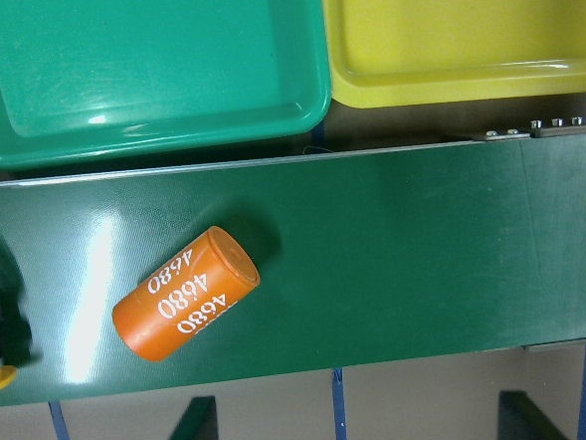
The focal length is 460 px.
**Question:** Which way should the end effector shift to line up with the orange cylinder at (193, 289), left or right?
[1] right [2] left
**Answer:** 2

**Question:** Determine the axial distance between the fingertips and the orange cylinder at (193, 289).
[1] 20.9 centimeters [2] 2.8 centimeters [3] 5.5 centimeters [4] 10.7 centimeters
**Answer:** 4

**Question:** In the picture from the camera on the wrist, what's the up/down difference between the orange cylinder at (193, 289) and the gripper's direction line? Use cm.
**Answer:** up: 1.6 centimeters

